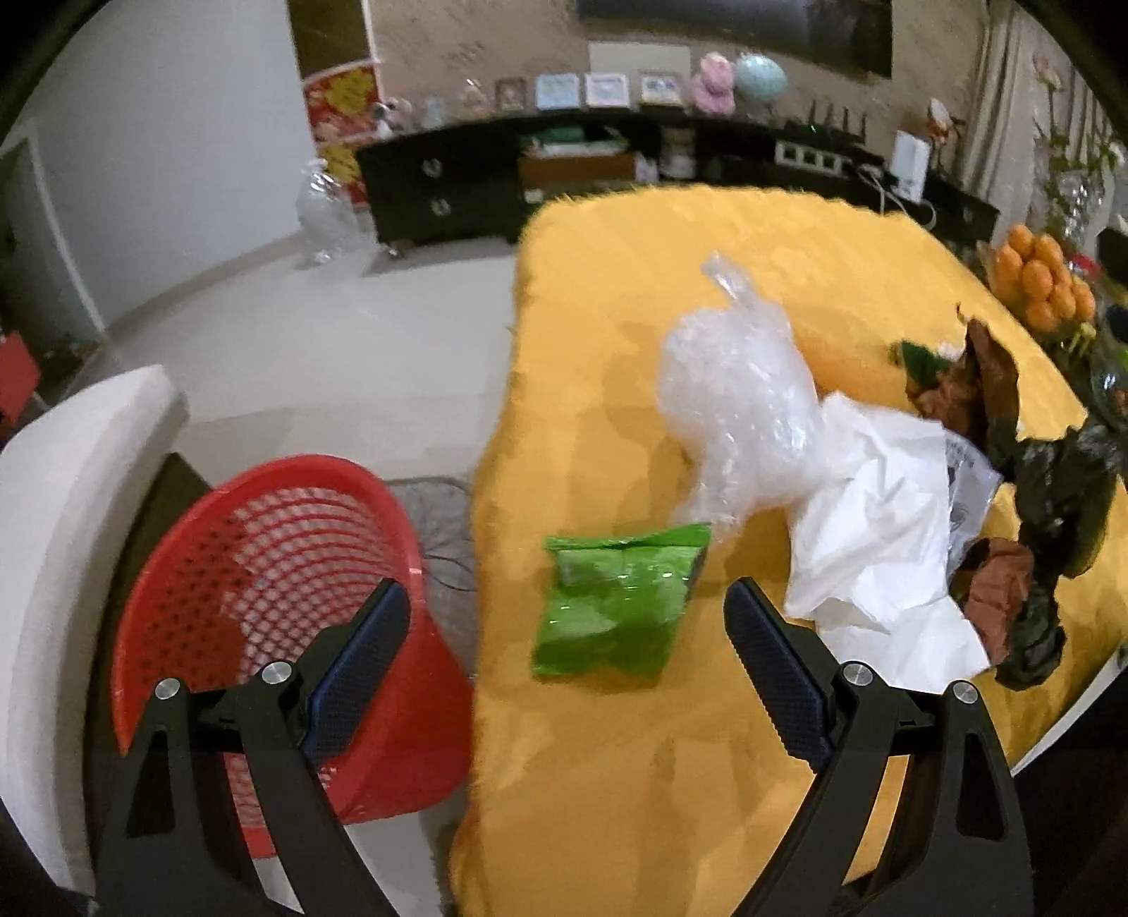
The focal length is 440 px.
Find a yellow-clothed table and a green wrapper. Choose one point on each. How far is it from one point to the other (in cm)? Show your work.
Yellow-clothed table: pixel (811, 254), depth ≈ 35.7 cm
Green wrapper: pixel (617, 600), depth ≈ 14.4 cm
Gap in the image plane ≈ 35.4 cm
Depth gap = 35.7 − 14.4 = 21.3 cm
Total distance = √(gap in the image plane² + depth gap²) = √(35.4² + 21.3²) = 41.3 cm
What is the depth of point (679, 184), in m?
1.242
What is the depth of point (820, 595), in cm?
11.4
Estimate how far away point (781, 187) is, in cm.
100.8
